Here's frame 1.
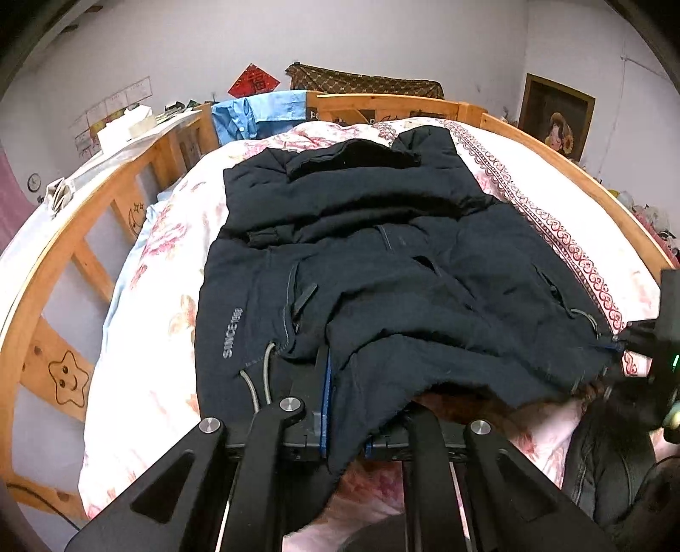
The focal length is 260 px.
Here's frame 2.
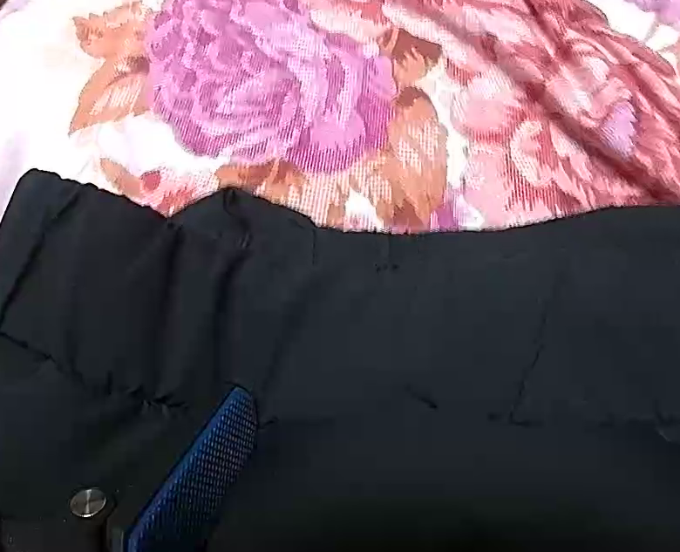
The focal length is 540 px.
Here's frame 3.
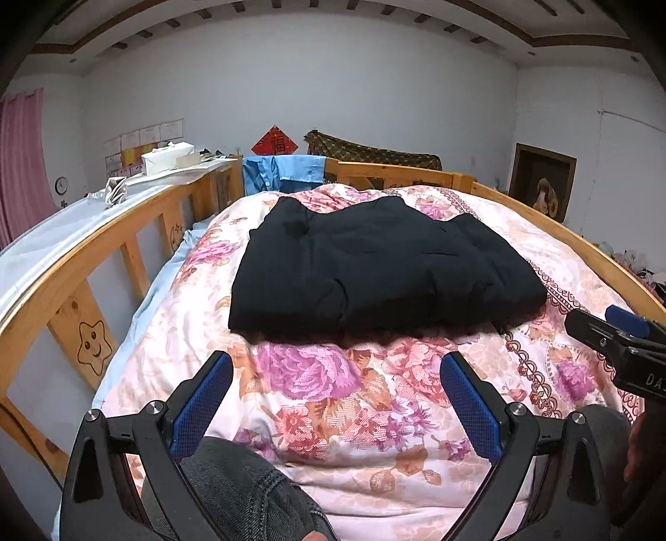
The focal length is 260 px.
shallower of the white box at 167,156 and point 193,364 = point 193,364
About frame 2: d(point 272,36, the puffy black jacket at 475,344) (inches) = 6.9
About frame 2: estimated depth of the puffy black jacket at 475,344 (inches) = 5.1
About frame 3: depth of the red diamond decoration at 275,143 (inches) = 84.9
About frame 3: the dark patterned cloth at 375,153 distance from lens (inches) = 90.0
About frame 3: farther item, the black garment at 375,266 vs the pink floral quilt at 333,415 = black garment
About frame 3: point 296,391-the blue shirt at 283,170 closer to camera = point 296,391
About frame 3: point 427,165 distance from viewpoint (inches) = 93.6
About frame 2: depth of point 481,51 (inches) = 8.4
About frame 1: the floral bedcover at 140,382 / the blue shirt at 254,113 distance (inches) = 44.1
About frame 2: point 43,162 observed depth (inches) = 7.5
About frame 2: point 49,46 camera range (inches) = 8.3
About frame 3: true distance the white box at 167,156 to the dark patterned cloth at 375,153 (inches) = 78.5
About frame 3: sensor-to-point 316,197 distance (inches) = 32.0
